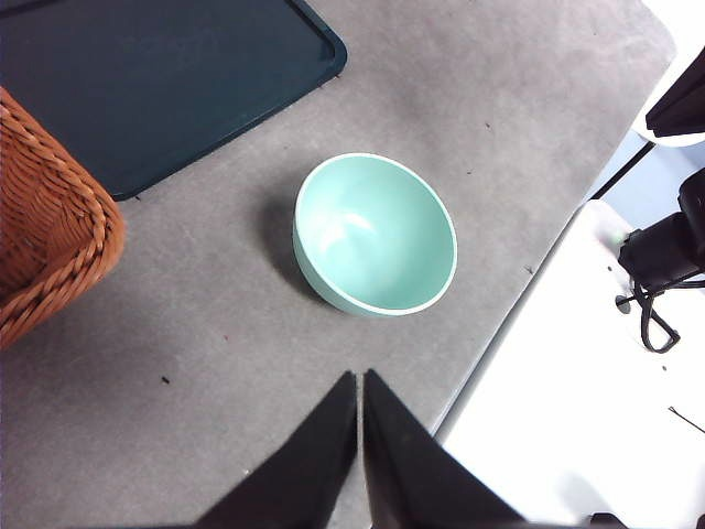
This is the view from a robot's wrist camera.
Prompt: How far off is the surface at (451, 64) from whoever took this picture? I need it in centimetres.
Response: 52.9

Prompt: Depth-wise, which is further back, the surface at (435, 220) or the surface at (242, 364)?
Response: surface at (435, 220)

Prompt: What distance is there between the surface at (338, 373) and the surface at (435, 220)? I need it in centimetres.
Response: 13.3

Prompt: How far would I have to move to get from the surface at (328, 162) to the surface at (451, 64) in a straight line? I need it in centimetres.
Response: 26.3

Prompt: Based on this photo, what's the distance between the surface at (466, 381) and the surface at (242, 364)? I need it in centimetres.
Response: 17.4

Prompt: Please tell me the depth of the surface at (466, 381) as seen from the camera. I need it in centimetres.
Response: 38.8

Prompt: What's the depth to the surface at (328, 162)? I need it in centimetres.
Response: 34.0

